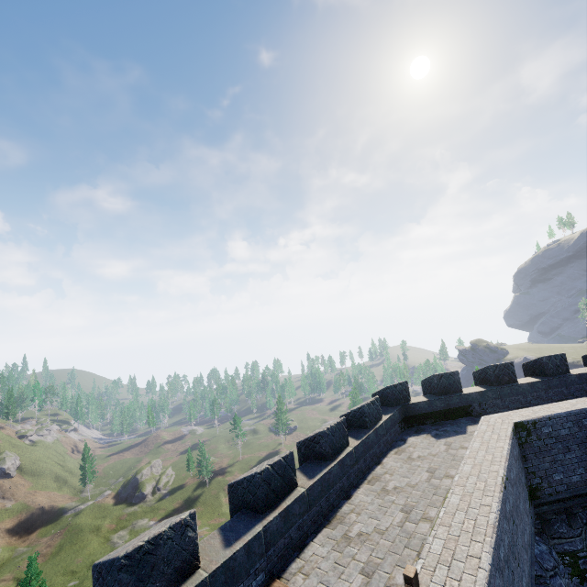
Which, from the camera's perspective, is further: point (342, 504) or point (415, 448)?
point (415, 448)

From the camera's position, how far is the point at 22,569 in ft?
162

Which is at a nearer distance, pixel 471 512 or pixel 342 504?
pixel 471 512

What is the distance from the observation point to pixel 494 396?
1416cm

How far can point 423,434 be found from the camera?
1256cm

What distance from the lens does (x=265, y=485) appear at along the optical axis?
22.7 ft

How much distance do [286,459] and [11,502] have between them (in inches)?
3654

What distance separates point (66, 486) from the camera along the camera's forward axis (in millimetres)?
75500

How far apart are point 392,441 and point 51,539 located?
256 feet

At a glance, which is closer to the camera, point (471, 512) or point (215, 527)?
point (471, 512)

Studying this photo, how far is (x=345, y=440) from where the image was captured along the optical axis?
977 centimetres

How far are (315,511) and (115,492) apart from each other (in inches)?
3436

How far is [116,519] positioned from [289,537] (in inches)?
3016

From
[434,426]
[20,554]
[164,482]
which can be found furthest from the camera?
[164,482]

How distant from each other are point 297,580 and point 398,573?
6.73 ft

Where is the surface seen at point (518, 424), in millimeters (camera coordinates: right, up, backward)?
(7654, -4443, -9977)

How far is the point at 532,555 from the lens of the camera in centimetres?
759

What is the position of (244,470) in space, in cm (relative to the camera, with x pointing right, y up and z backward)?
(-1261, -4562, -7544)

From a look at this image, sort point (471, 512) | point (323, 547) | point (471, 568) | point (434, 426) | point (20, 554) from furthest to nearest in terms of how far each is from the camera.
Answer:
point (20, 554)
point (434, 426)
point (323, 547)
point (471, 512)
point (471, 568)

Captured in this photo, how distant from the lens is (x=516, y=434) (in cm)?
992

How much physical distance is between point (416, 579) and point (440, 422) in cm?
1176

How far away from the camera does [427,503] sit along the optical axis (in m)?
7.95

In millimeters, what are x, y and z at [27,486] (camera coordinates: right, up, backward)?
(-63490, -46006, -69938)
